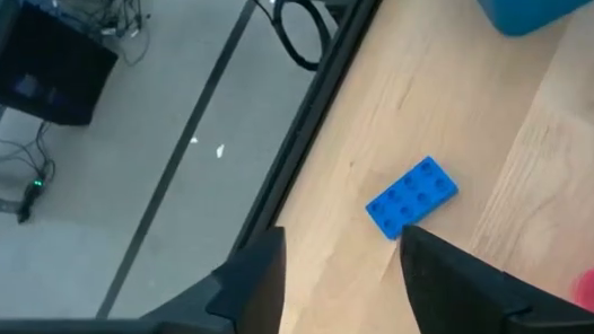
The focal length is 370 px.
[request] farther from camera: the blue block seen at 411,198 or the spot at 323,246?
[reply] The spot at 323,246.
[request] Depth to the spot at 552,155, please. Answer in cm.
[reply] 25.0cm.
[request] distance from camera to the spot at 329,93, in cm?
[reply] 34.1cm.
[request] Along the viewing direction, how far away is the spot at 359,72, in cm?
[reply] 34.3cm.
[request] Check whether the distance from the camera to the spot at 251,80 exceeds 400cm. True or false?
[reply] False.
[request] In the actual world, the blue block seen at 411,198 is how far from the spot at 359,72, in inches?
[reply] 5.3in.
